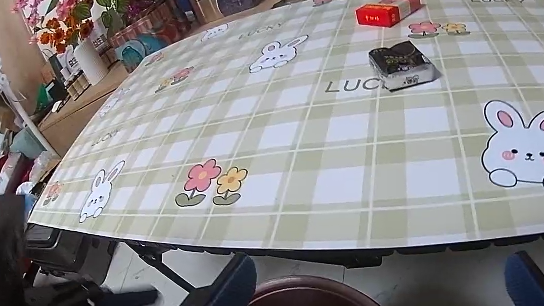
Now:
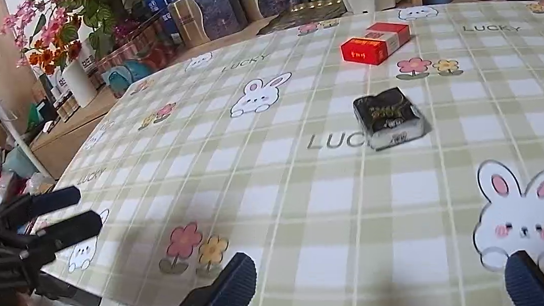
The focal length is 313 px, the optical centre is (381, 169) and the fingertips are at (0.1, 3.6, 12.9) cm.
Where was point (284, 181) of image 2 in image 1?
[303, 119]
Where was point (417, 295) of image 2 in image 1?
[430, 206]
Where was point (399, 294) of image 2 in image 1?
[413, 206]
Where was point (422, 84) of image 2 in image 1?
[432, 42]
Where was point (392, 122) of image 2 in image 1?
[405, 66]
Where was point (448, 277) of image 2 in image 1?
[459, 191]
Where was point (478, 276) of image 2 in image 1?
[487, 191]
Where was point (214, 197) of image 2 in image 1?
[233, 137]
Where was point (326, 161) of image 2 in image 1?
[343, 101]
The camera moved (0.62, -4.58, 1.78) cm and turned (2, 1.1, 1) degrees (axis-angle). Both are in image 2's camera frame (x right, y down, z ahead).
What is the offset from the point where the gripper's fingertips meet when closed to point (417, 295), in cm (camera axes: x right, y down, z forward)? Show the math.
Match in image 1: (430, 206)
Lens distortion: too large to triangulate
Estimated depth ≈ 17.6 cm
Right of the camera ≈ 2.2 cm
Down from the camera ≈ 7.6 cm
Offset = (right, down, depth) - fingertips = (2.2, 7.6, 17.6) - (0.1, 3.6, 12.9) = (2.1, 4.0, 4.7) cm
Is that point where the fingertips would close? no
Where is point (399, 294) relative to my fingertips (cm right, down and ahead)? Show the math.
Match in image 1: (413, 206)
Lens distortion: too large to triangulate
Estimated depth ≈ 17.9 cm
Right of the camera ≈ 1.1 cm
Down from the camera ≈ 7.6 cm
Offset = (right, down, depth) - fingertips = (1.1, 7.6, 17.9) - (0.1, 3.6, 12.9) = (1.0, 4.0, 5.0) cm
Is that point where the fingertips would close? no
